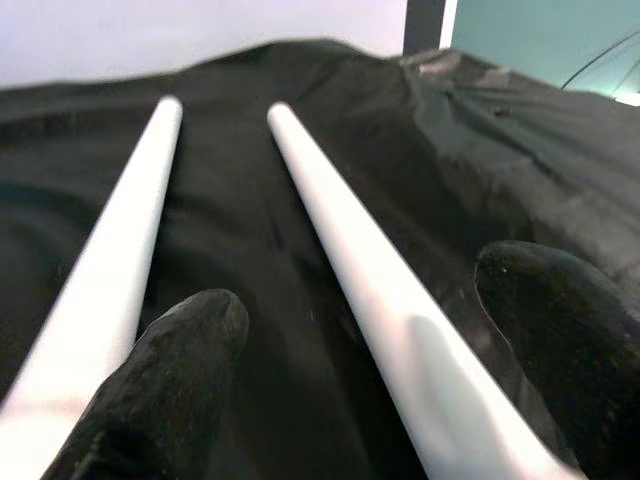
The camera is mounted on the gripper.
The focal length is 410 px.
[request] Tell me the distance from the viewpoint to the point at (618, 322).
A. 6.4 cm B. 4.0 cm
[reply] A
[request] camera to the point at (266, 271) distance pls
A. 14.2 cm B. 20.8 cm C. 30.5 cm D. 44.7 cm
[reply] B
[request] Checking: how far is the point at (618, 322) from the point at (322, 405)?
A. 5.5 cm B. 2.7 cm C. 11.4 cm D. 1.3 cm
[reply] C
